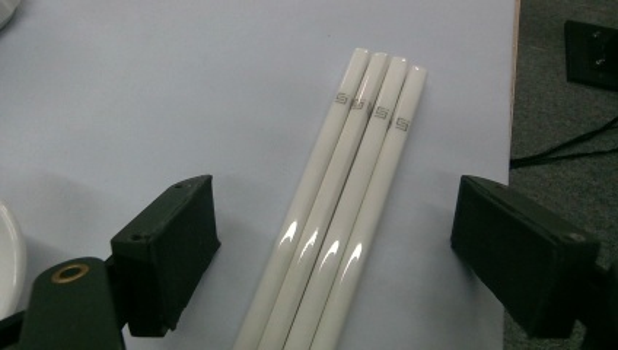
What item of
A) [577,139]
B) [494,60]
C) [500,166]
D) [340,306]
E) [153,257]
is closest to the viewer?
[153,257]

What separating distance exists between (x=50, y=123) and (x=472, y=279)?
0.17 meters

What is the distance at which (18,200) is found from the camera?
4.34 inches

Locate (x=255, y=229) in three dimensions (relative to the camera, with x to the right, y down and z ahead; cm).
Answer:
(-1.7, 1.8, 10.6)

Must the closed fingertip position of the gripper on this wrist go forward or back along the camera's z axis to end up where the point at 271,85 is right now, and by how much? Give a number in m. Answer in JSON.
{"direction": "forward", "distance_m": 0.022}

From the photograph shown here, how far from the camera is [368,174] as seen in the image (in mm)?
108

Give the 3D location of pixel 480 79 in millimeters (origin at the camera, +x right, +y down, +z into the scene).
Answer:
(75, -41, 136)

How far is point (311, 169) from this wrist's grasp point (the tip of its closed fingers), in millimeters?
11

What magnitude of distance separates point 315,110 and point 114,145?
79 mm

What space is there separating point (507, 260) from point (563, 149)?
112.6 centimetres

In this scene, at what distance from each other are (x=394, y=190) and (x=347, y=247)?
0.093ft

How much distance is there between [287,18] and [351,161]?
87 millimetres

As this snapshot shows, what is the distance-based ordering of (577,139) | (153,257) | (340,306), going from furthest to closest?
1. (577,139)
2. (340,306)
3. (153,257)

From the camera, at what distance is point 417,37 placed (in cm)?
14.8

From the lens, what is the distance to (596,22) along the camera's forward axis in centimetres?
118.6

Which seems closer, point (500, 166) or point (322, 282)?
point (322, 282)

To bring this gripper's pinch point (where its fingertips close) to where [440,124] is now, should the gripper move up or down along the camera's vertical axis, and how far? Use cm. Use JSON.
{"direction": "up", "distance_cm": 2.6}

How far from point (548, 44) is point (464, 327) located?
1.44 m

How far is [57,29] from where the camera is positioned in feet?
0.49

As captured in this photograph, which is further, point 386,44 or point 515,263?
point 386,44

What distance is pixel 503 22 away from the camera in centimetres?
15.3

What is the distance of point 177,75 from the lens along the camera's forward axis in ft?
0.45

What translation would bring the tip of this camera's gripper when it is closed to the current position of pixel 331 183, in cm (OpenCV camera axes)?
(-0.1, -0.4, -0.5)

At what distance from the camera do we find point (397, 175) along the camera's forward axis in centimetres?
11.4

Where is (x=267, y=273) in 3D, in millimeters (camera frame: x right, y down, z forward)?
(-12, 30, 95)

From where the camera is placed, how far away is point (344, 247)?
0.322 ft

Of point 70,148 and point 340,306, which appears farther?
point 70,148
